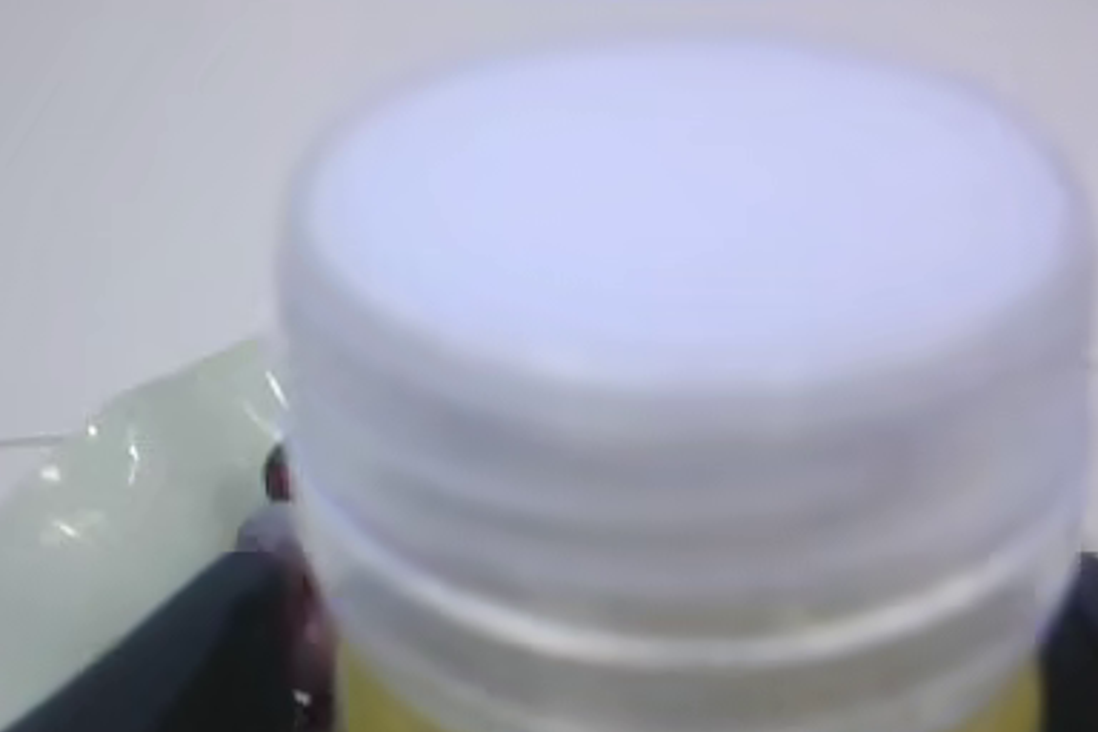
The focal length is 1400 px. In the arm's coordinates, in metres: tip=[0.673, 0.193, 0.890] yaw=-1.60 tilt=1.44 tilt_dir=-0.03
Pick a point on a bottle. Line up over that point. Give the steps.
Bottle: pixel (619, 659)
Going straight down, the gripper lands at: (650, 646)
Offset right in the picture: about -0.003 m
Offset up in the picture: about -0.040 m
Picture right, in the arm's axes = (cos(yaw), sin(yaw)) = (cos(-1.60), sin(-1.60)) = (-0.029, -1.000)
Picture up, in the arm's axes = (-sin(yaw), cos(yaw)) = (1.000, -0.029)
Move = offset right * picture right + offset up * picture up = -0.003 * (-0.029, -1.000) + (-0.040) * (1.000, -0.029) = (-0.040, 0.004) m
Target = tip + move = (0.673, 0.193) + (-0.040, 0.004) = (0.633, 0.197) m
Distance to move = sqrt((-0.040)^2 + 0.004^2) = 0.040 m
Already lined up (within 0.02 m)? 0.040 >= 0.02, so no
